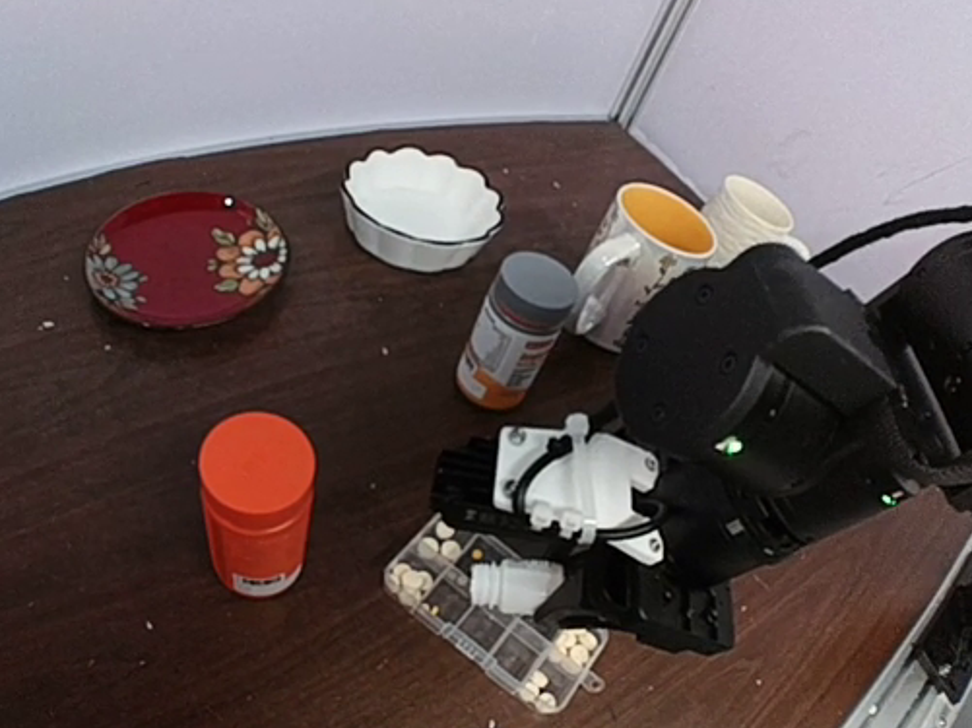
Which side of the small bottle @ (532, 294) is the orange-red bottle @ (257, 459) on, right or left?
1: left 2: right
Answer: 1
Seen from the camera, does reaching the orange-red bottle @ (257, 459) from its left put the hand between the small bottle @ (532, 294) and the orange-red bottle @ (257, 459)?
1: yes 2: no
Answer: 2
If you slide a sheet of paper up over the printed photo from its bottom edge, which of the orange-red bottle @ (257, 459) or the small bottle @ (532, 294) gets hidden first?
1: the small bottle 2: the orange-red bottle
Answer: 2
